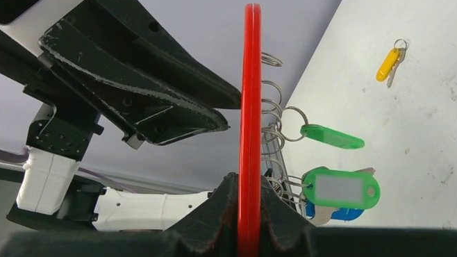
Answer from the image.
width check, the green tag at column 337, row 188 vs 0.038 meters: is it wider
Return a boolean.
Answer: false
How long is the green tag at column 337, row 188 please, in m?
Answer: 0.047 meters
